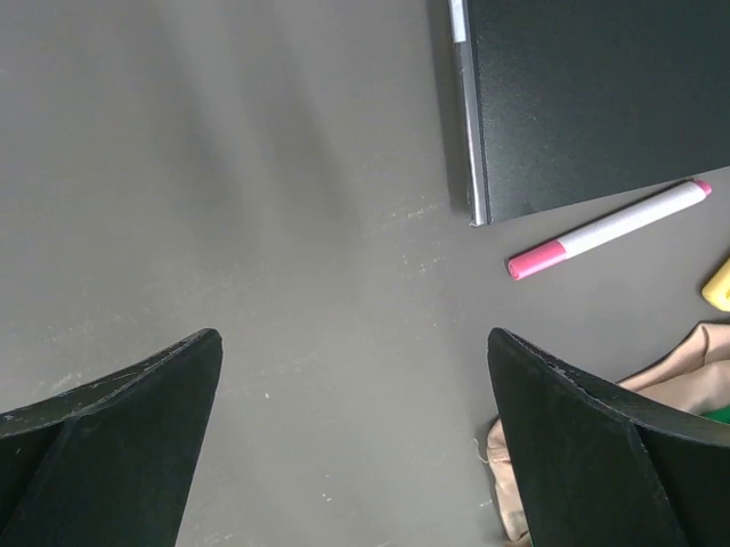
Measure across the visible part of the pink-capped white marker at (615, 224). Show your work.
True size ≈ 12.8 cm
Edges: (509, 270), (707, 185)
Size in pixels = √((707 − 509)² + (270 − 185)²) = 215 px
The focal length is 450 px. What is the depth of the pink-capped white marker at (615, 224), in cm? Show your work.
Depth = focal length × true size / size in pixels = 450 × 12.8 / 215 = 26.8 cm
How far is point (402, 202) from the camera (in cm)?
23.5
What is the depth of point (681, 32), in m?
0.212
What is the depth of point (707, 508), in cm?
5.8
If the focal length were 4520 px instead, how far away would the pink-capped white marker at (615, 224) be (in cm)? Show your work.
Depth = focal length × true size / size in pixels = 4520 × 12.8 / 215 = 269.1 cm
